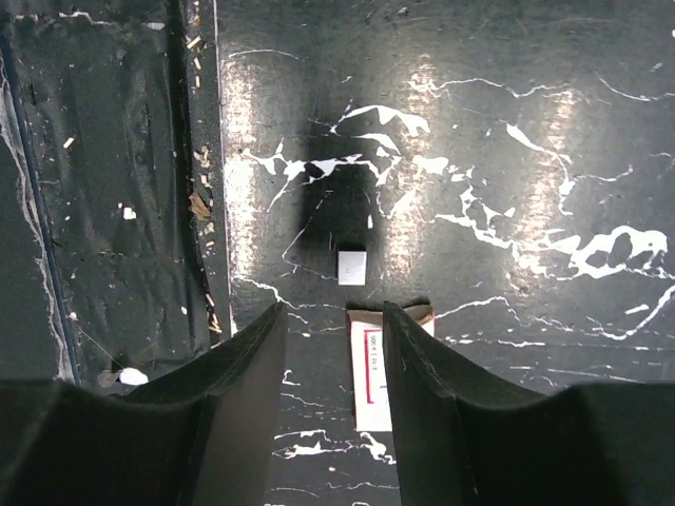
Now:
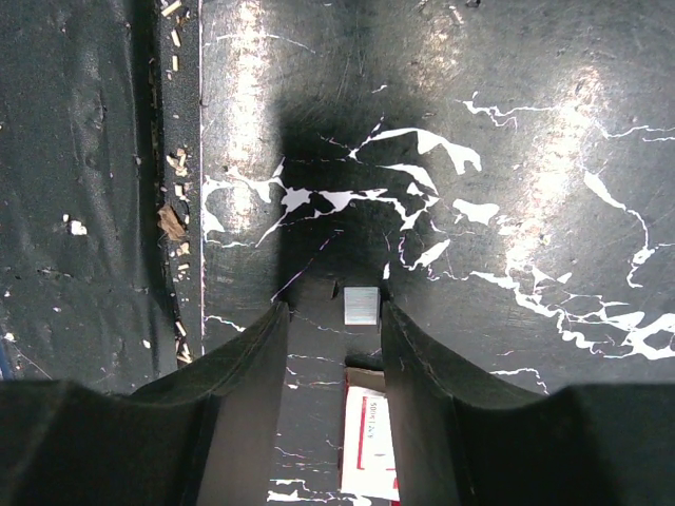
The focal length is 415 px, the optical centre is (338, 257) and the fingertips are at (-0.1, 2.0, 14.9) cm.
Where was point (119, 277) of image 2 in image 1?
[161, 252]
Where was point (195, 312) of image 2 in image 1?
[221, 284]
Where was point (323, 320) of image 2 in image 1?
[325, 271]
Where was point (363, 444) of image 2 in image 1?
[369, 377]
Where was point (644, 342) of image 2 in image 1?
[586, 262]
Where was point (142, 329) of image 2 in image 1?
[180, 296]
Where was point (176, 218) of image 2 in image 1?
[203, 202]
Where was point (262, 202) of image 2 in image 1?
[269, 175]
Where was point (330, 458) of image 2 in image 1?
[344, 403]
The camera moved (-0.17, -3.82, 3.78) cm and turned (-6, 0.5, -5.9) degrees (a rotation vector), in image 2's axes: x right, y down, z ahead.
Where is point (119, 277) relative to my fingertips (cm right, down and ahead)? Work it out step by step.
Same point in image 1: (161, 252)
Lens distortion: small
Without the rotation = (161, 252) rotated by (6, -0.5, 5.9) degrees = (159, 190)
Parallax in y = 190 - 277 = -87 px
Pixels from centre = 190 - 257 = -67 px
Depth = (focal length * move down - pixels from centre * move ahead) / parallax = (415 * (-3.82) - (-67) * 3.78) / (-87) = (-1585.3 - (-253.26)) / (-87) = -1332.04 / (-87) = 15.3 cm
Right of the camera = (x - centre x) * depth / focal length = (119 - 338) * 15.3 / 415 = -8.1 cm
Down from the camera = (y - centre y) * depth / focal length = (277 - 257) * 15.3 / 415 = 0.7 cm
Offset = (right, down, depth) - fingertips = (-8.1, 0.7, 15.3) - (-0.1, 2.0, 14.9) = (-8.0, -1.3, 0.4) cm
Between the fingers? no
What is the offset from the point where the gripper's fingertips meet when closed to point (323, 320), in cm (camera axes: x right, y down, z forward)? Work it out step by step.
Same point in image 1: (325, 271)
Lens distortion: small
Without the rotation = (325, 271) rotated by (6, -0.5, 5.9) degrees = (322, 226)
Parallax in y = 226 - 320 = -94 px
Pixels from centre = 226 - 257 = -31 px
Depth = (focal length * move down - pixels from centre * move ahead) / parallax = (415 * (-3.82) - (-31) * 3.78) / (-94) = (-1585.3 - (-117.18)) / (-94) = -1468.12 / (-94) = 15.6 cm
Right of the camera = (x - centre x) * depth / focal length = (323 - 338) * 15.6 / 415 = -0.6 cm
Down from the camera = (y - centre y) * depth / focal length = (320 - 257) * 15.6 / 415 = 2.4 cm
Offset = (right, down, depth) - fingertips = (-0.6, 2.4, 15.6) - (-0.1, 2.0, 14.9) = (-0.5, 0.4, 0.7) cm
Between the fingers? yes
